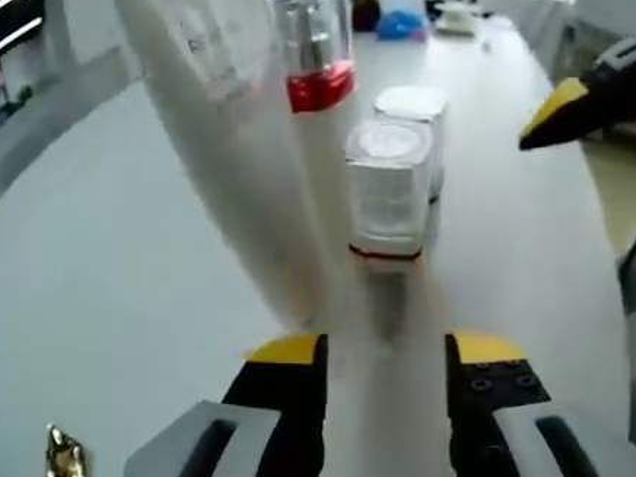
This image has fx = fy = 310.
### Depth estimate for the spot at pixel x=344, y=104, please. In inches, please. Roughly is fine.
5 in.

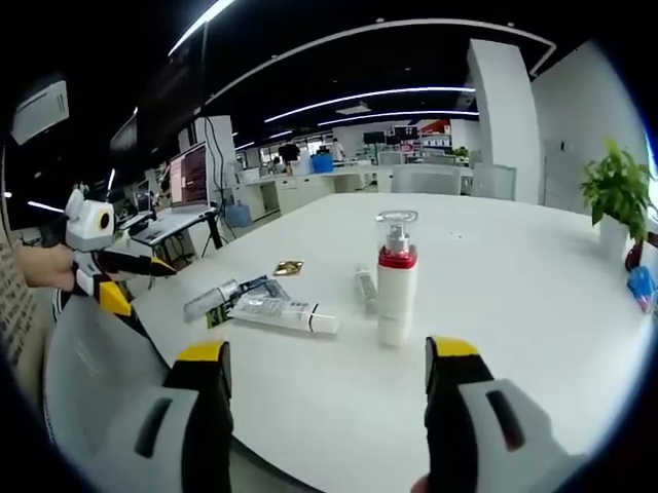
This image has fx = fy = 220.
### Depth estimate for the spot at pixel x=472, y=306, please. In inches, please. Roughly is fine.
11 in.

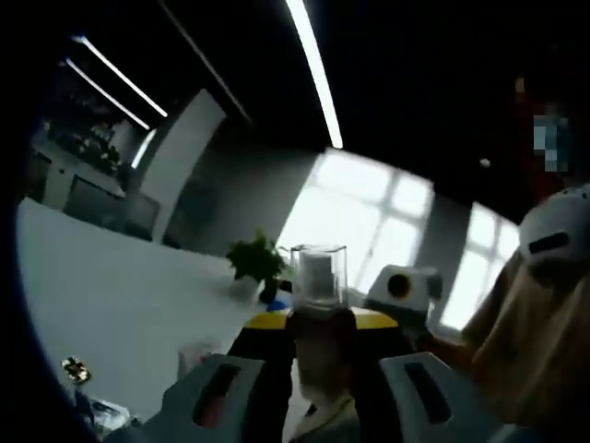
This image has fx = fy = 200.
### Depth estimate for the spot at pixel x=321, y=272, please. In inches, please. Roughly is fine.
4 in.

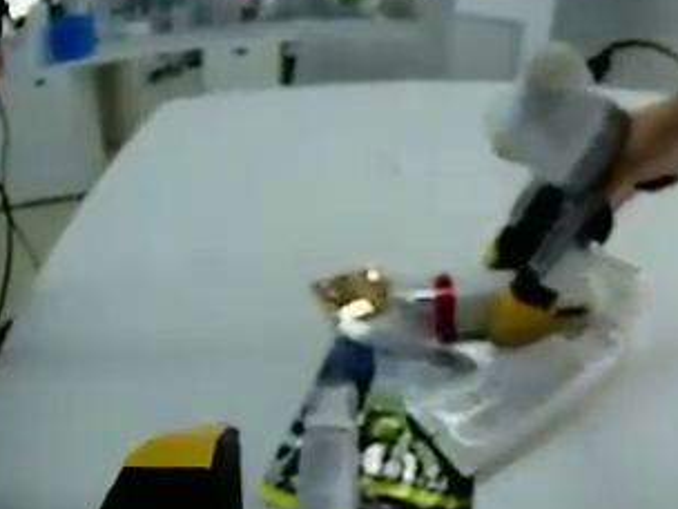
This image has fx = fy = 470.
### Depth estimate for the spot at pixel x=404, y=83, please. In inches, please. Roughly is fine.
44 in.

